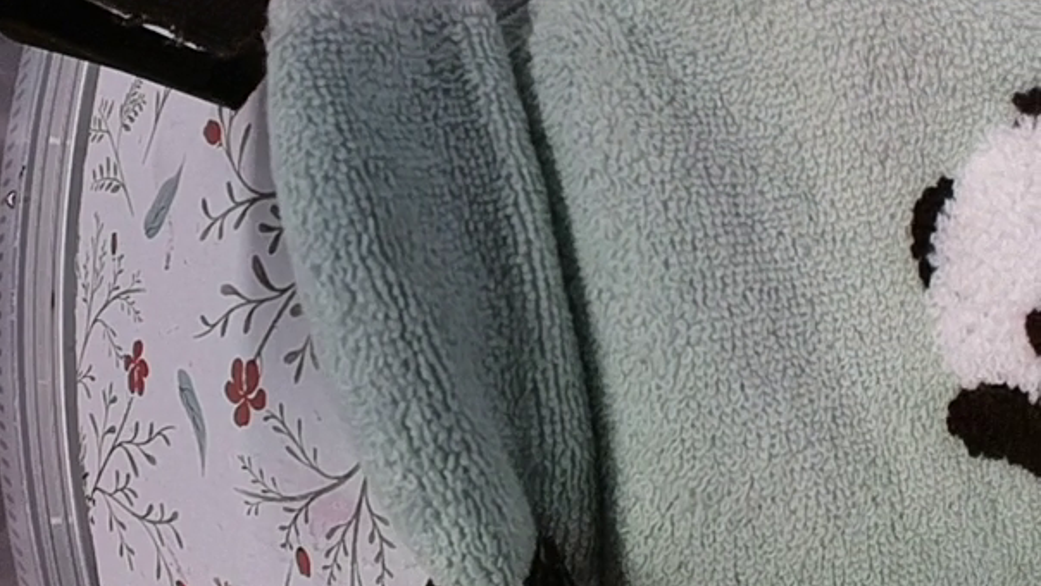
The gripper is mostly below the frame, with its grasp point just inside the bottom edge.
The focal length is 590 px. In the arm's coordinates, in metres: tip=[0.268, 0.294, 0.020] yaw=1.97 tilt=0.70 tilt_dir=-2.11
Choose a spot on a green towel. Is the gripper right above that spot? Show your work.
Green towel: at (605, 223)
Spot straight below the gripper: (512, 553)
Offset right in the image ≈ 0.019 m
Offset up in the image ≈ 0.058 m
Image right, in the arm's axes = (cos(yaw), sin(yaw)) = (cos(1.97), sin(1.97)) = (-0.389, 0.921)
Image up, in the arm's axes = (-sin(yaw), cos(yaw)) = (-0.921, -0.389)
Move = offset right × image right + offset up × image up = 0.019 × (-0.389, 0.921) + 0.058 × (-0.921, -0.389) = (-0.061, -0.005) m
New position = tip + move = (0.268, 0.294) + (-0.061, -0.005) = (0.207, 0.289) m
Distance to move = √((-0.061)² + (-0.005)²) = 0.061 m
Lined up (within 0.02 m)? 0.061 ≥ 0.02, so no
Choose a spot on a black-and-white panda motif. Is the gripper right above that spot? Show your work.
Black-and-white panda motif: at (978, 219)
Spot straight below the gripper: (512, 553)
Offset right in the image ≈ 0.077 m
Offset up in the image ≈ 0.053 m
Image right, in the arm's axes = (cos(yaw), sin(yaw)) = (cos(1.97), sin(1.97)) = (-0.389, 0.921)
Image up, in the arm's axes = (-sin(yaw), cos(yaw)) = (-0.921, -0.389)
Move = offset right × image right + offset up × image up = 0.077 × (-0.389, 0.921) + 0.053 × (-0.921, -0.389) = (-0.079, 0.050) m
New position = tip + move = (0.268, 0.294) + (-0.079, 0.050) = (0.189, 0.344) m
Distance to move = √((-0.079)² + 0.050²) = 0.093 m
Lined up (within 0.02 m)? 0.093 ≥ 0.02, so no
